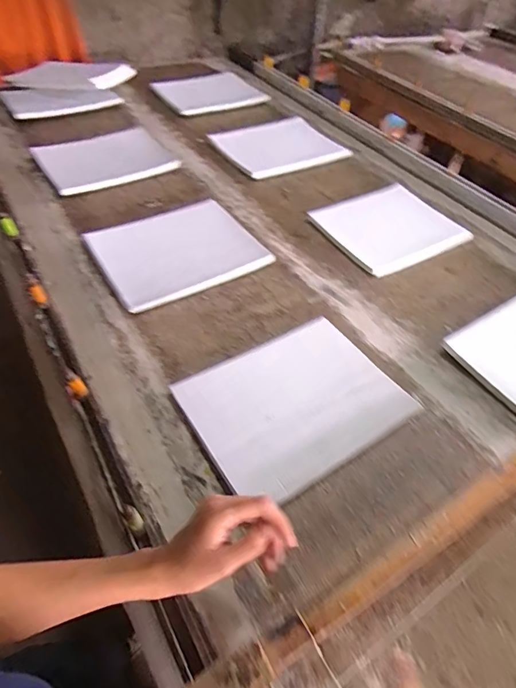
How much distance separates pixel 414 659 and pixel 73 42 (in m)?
2.58

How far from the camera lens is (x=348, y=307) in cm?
73.1

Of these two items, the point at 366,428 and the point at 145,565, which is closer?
the point at 145,565

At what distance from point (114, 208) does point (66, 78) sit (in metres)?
0.60

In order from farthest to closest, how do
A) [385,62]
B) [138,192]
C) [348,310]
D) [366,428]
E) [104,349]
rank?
[385,62] > [138,192] > [348,310] > [104,349] > [366,428]

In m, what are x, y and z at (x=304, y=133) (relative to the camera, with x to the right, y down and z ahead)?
(0.119, -0.537, 1.104)

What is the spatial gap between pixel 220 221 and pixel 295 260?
158mm

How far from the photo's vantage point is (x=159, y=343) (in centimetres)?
65.0

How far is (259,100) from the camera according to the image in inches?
49.37

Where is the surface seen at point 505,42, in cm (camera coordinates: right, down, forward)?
(108.8, -132.5, 190.6)

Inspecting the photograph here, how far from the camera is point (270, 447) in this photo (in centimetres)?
54.5

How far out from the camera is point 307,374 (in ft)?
2.02

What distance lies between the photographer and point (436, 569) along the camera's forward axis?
45.8 cm

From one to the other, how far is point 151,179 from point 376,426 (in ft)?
2.34

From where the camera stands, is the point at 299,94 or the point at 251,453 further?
the point at 299,94

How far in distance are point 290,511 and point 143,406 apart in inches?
9.44

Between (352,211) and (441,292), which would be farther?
(352,211)

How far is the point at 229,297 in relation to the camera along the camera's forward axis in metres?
0.72

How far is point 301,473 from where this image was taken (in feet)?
1.72

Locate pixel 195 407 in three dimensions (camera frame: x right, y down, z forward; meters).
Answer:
(-0.082, 0.084, 0.572)

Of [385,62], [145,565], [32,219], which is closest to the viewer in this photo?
[145,565]

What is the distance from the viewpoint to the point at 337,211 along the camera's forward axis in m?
0.89

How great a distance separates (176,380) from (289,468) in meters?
0.19
